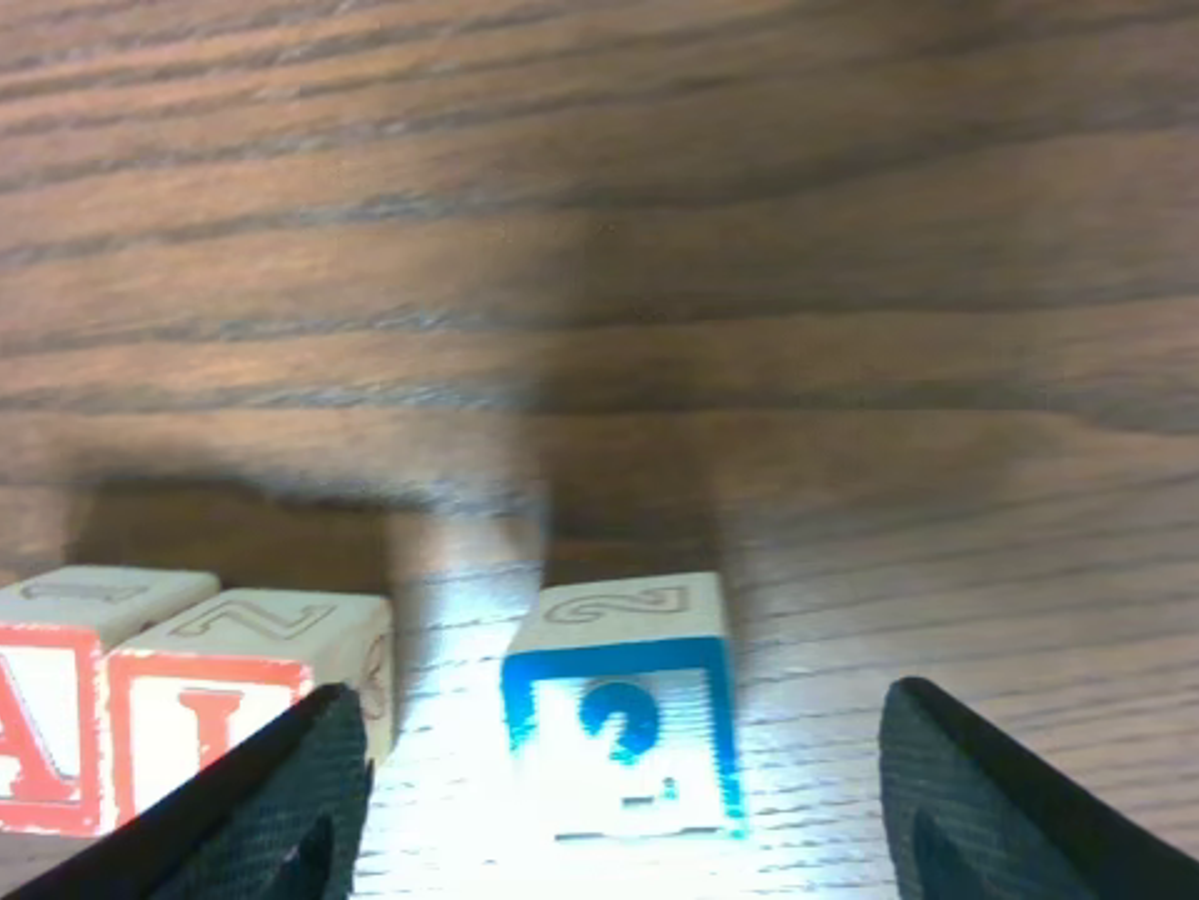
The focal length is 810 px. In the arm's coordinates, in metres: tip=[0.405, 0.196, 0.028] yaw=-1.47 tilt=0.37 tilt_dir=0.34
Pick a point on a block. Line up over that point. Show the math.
Block: at (615, 666)
Going straight down, the gripper lands at: (617, 716)
Offset right in the picture ~ 0.000 m
Offset up in the picture ~ 0.007 m
Picture right, in the arm's axes = (cos(yaw), sin(yaw)) = (cos(-1.47), sin(-1.47)) = (0.101, -0.995)
Picture up, in the arm's axes = (-sin(yaw), cos(yaw)) = (0.995, 0.101)
Move = offset right * picture right + offset up * picture up = 0.000 * (0.101, -0.995) + 0.007 * (0.995, 0.101) = (0.007, 0.001) m
New position = tip + move = (0.405, 0.196) + (0.007, 0.001) = (0.412, 0.197) m
Length of the move = sqrt(0.007**2 + 0.001**2) = 0.007 m
Already lined up (within 0.02 m)? 0.007 < 0.02, so yes
